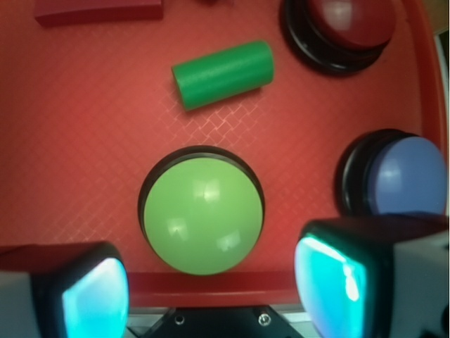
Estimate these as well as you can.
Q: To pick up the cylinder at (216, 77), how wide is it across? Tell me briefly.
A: I'd put it at 2.8 cm.
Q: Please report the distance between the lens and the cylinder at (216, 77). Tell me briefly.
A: Roughly 14.2 cm from the viewpoint.
